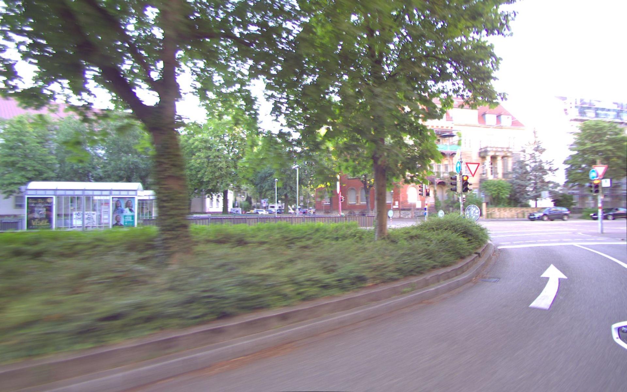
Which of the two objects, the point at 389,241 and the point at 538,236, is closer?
the point at 389,241

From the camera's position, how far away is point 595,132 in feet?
138

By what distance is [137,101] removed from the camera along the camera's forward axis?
5.75 meters

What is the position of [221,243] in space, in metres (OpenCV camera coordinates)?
(-2.13, 0.97, 7.24)

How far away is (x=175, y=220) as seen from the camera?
5822 mm

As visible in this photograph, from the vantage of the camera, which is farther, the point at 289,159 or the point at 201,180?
the point at 201,180

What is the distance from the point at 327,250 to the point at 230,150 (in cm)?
3599

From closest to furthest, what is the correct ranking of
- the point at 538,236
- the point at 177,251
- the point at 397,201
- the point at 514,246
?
1. the point at 177,251
2. the point at 514,246
3. the point at 538,236
4. the point at 397,201

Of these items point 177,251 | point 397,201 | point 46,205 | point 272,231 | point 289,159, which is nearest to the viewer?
point 177,251

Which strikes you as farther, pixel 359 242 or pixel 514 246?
pixel 514 246

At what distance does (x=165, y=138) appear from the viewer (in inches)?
224

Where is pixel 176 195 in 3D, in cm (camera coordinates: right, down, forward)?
(-255, -5, 586)

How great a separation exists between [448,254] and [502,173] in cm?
5118

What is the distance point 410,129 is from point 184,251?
26.0ft

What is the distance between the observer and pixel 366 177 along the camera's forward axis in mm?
42757

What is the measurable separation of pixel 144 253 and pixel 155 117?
2507mm

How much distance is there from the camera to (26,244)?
21.9ft

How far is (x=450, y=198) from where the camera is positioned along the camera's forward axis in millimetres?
46459

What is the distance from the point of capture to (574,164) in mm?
44964

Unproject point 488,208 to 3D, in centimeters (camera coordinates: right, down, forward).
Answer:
(2322, 129, 4324)

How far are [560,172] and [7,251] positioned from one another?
222 feet

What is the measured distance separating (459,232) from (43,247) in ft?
34.0

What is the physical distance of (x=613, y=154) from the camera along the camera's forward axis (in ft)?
138
